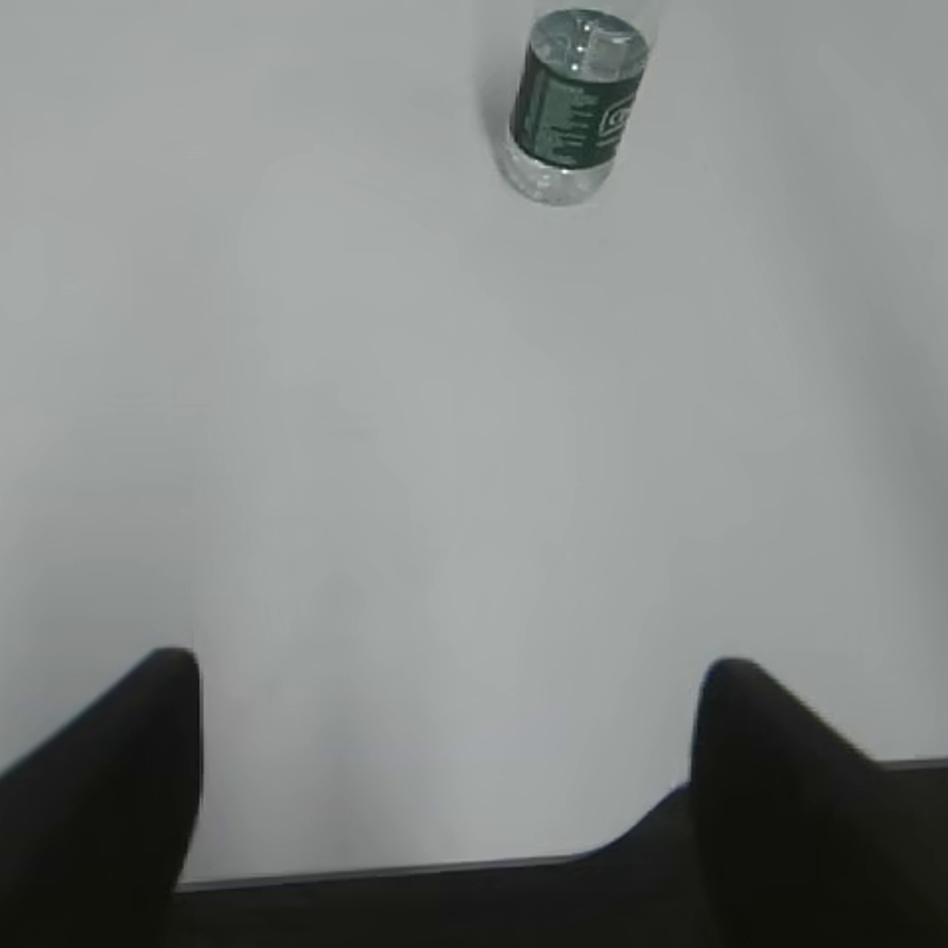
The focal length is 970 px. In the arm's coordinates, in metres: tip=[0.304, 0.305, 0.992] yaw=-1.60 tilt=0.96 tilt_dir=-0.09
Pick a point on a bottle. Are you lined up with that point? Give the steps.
Bottle: at (575, 103)
Spot straight below the gripper: (391, 940)
Gap right in the picture ~ 0.073 m
Gap up in the picture ~ 0.349 m
Picture right, in the arm's axes = (cos(yaw), sin(yaw)) = (cos(-1.60), sin(-1.60)) = (-0.029, -1.000)
Picture up, in the arm's axes = (-sin(yaw), cos(yaw)) = (1.000, -0.029)
Move = gap right * picture right + gap up * picture up = 0.073 * (-0.029, -1.000) + 0.349 * (1.000, -0.029) = (0.347, -0.083) m
Target = tip + move = (0.304, 0.305) + (0.347, -0.083) = (0.651, 0.222) m
Distance to move = sqrt(0.347**2 + (-0.083)**2) = 0.357 m
Lined up (within 0.02 m)? 0.357 >= 0.02, so no
